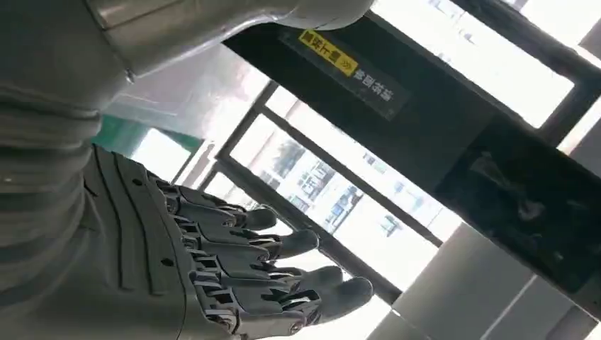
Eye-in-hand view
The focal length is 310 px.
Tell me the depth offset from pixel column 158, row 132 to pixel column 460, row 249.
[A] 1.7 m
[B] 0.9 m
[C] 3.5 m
A
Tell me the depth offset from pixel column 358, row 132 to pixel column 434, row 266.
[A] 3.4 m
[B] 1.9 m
B
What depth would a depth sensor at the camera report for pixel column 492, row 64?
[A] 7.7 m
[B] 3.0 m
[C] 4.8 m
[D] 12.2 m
B
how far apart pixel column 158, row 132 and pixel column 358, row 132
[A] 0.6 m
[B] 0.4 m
B
